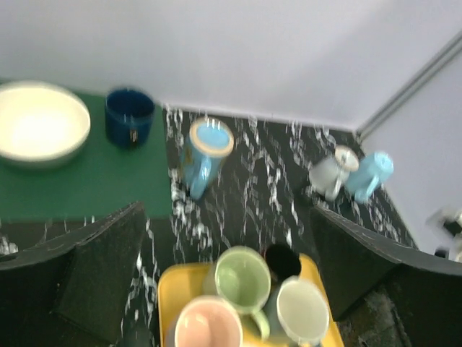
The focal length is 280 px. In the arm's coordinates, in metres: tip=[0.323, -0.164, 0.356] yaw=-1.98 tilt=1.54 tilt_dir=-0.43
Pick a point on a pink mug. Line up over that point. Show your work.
Pink mug: pixel (207, 322)
Spot straight below the gripper: (143, 326)
Error right in the picture ≈ 0.090 m
Error up in the picture ≈ 0.011 m
Picture right, in the arm's axes = (cos(yaw), sin(yaw)) = (cos(-1.98), sin(-1.98)) = (-0.398, -0.917)
Picture up, in the arm's axes = (-sin(yaw), cos(yaw)) = (0.917, -0.398)
Move = error right * picture right + error up * picture up = 0.090 * (-0.398, -0.917) + 0.011 * (0.917, -0.398) = (-0.026, -0.087) m
Target = tip + move = (0.323, -0.164) + (-0.026, -0.087) = (0.297, -0.251) m
Length of the move = sqrt((-0.026)^2 + (-0.087)^2) = 0.091 m
Lined up already (within 0.02 m)? 0.091 >= 0.02, so no
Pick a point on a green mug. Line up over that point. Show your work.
Green mug: pixel (240, 277)
Spot straight below the gripper: (143, 326)
Error right in the picture ≈ 0.138 m
Error up in the picture ≈ 0.078 m
Picture right, in the arm's axes = (cos(yaw), sin(yaw)) = (cos(-1.98), sin(-1.98)) = (-0.398, -0.917)
Picture up, in the arm's axes = (-sin(yaw), cos(yaw)) = (0.917, -0.398)
Move = error right * picture right + error up * picture up = 0.138 * (-0.398, -0.917) + 0.078 * (0.917, -0.398) = (0.017, -0.158) m
Target = tip + move = (0.323, -0.164) + (0.017, -0.158) = (0.340, -0.322) m
Length of the move = sqrt(0.017^2 + (-0.158)^2) = 0.159 m
Lined up already (within 0.02 m)? 0.159 >= 0.02, so no
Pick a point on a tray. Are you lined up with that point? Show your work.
Tray: pixel (180, 283)
Spot straight below the gripper: (143, 326)
Error right in the picture ≈ 0.047 m
Error up in the picture ≈ 0.066 m
Picture right, in the arm's axes = (cos(yaw), sin(yaw)) = (cos(-1.98), sin(-1.98)) = (-0.398, -0.917)
Picture up, in the arm's axes = (-sin(yaw), cos(yaw)) = (0.917, -0.398)
Move = error right * picture right + error up * picture up = 0.047 * (-0.398, -0.917) + 0.066 * (0.917, -0.398) = (0.042, -0.069) m
Target = tip + move = (0.323, -0.164) + (0.042, -0.069) = (0.365, -0.233) m
Length of the move = sqrt(0.042^2 + (-0.069)^2) = 0.081 m
Lined up (within 0.02 m)? 0.081 >= 0.02, so no
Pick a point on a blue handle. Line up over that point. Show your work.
Blue handle: pixel (201, 180)
Spot straight below the gripper: (143, 326)
Error right in the picture ≈ 0.047 m
Error up in the picture ≈ 0.219 m
Picture right, in the arm's axes = (cos(yaw), sin(yaw)) = (cos(-1.98), sin(-1.98)) = (-0.398, -0.917)
Picture up, in the arm's axes = (-sin(yaw), cos(yaw)) = (0.917, -0.398)
Move = error right * picture right + error up * picture up = 0.047 * (-0.398, -0.917) + 0.219 * (0.917, -0.398) = (0.182, -0.130) m
Target = tip + move = (0.323, -0.164) + (0.182, -0.130) = (0.505, -0.294) m
Length of the move = sqrt(0.182^2 + (-0.130)^2) = 0.224 m
Lined up already (within 0.02 m)? 0.224 >= 0.02, so no
